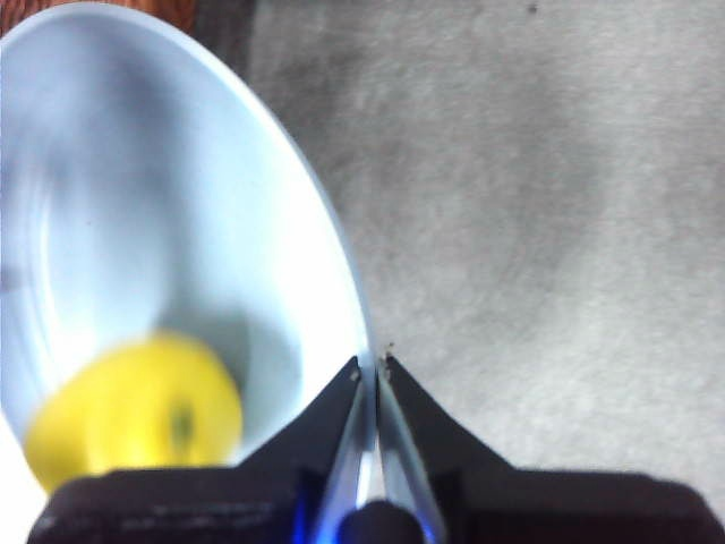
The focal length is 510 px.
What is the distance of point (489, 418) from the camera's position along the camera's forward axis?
23.6 cm

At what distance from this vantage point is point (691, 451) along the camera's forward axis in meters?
0.201

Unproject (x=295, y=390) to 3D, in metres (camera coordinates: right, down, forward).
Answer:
(-0.024, 0.038, 0.162)

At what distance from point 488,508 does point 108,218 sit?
180 millimetres

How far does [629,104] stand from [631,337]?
9.5cm

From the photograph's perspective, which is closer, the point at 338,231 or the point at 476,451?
the point at 476,451

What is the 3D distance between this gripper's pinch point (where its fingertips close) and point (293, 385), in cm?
4.7

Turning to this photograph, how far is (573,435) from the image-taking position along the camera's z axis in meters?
0.221

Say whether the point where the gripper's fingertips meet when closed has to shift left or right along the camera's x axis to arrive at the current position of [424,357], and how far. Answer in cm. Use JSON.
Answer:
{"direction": "right", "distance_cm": 2.5}

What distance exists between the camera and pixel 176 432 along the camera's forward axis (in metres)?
0.166

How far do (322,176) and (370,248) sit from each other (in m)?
0.049

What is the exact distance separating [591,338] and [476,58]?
13.6 cm

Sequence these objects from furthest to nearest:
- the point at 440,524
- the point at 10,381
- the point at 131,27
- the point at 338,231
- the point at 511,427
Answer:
1. the point at 511,427
2. the point at 10,381
3. the point at 131,27
4. the point at 338,231
5. the point at 440,524

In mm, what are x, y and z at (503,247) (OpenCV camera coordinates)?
(60, -10, 233)

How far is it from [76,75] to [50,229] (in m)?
0.064

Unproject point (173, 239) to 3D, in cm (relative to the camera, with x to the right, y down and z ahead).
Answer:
(-7.0, -1.1, 18.0)

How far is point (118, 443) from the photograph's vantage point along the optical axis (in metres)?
0.163

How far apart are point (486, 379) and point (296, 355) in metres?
0.111

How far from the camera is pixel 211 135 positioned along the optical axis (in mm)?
156

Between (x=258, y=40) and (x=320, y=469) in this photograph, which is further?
(x=258, y=40)

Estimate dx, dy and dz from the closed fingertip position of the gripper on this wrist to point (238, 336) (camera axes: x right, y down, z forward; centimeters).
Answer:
(-4.7, -0.7, 5.2)

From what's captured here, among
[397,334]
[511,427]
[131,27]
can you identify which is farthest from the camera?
[397,334]

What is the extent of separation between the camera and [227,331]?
0.177 metres

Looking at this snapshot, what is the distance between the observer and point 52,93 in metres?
0.169

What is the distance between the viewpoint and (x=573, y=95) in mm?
219

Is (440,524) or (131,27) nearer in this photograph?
(440,524)

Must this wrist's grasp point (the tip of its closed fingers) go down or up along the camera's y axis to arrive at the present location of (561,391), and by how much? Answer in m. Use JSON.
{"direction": "down", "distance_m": 0.023}
